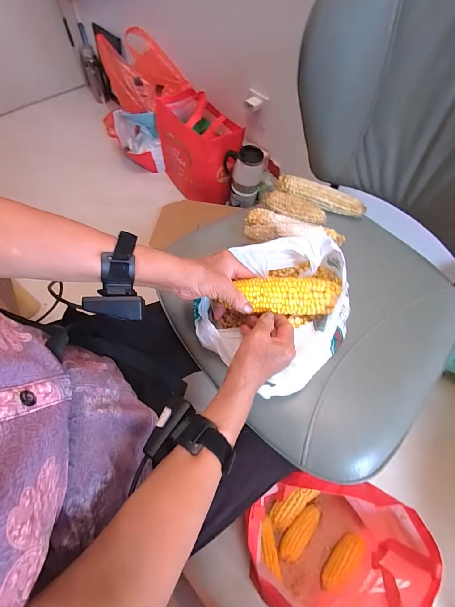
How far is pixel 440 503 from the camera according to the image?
75.5cm

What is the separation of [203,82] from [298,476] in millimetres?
1502

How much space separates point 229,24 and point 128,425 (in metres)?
1.29

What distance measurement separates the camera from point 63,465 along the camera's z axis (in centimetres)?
22.5

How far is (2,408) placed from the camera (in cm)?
19.0

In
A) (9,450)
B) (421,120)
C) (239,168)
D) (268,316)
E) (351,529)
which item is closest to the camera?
(9,450)

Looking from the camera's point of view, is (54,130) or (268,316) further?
(54,130)

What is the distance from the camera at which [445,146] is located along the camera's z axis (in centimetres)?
45.9

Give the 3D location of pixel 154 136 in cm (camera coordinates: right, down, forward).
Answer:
(-29.3, -67.2, 118.4)

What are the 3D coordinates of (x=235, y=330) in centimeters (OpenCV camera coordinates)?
(1.2, 4.0, 43.3)

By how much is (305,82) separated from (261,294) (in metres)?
0.40

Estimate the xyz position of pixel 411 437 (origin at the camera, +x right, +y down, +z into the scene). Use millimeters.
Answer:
(512, 373, 814)

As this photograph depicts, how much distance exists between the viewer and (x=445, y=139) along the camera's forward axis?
1.488 ft

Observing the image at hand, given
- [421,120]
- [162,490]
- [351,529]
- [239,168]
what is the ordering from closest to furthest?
[162,490], [421,120], [351,529], [239,168]

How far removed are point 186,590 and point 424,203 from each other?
2.280ft

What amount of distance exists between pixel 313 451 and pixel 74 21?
1.88 m

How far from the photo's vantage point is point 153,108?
108.8 cm

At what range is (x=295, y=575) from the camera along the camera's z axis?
657mm

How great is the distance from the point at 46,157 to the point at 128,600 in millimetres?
1663

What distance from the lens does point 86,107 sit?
1504mm

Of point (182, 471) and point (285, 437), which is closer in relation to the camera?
point (182, 471)

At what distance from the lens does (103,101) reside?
1534mm

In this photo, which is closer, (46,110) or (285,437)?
(285,437)
